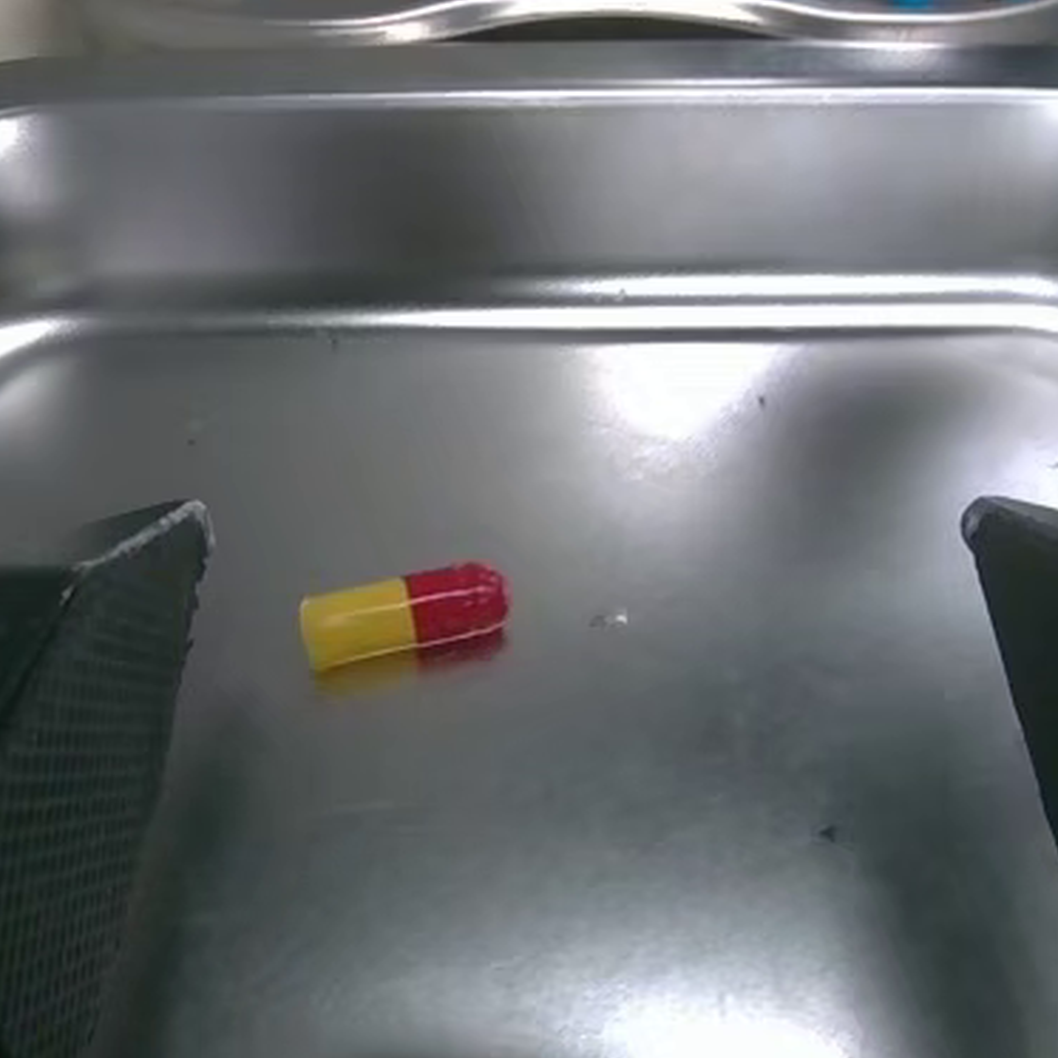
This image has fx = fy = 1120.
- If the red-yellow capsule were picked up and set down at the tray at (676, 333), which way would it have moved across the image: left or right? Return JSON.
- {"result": "right"}
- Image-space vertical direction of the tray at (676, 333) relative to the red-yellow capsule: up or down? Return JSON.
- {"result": "up"}
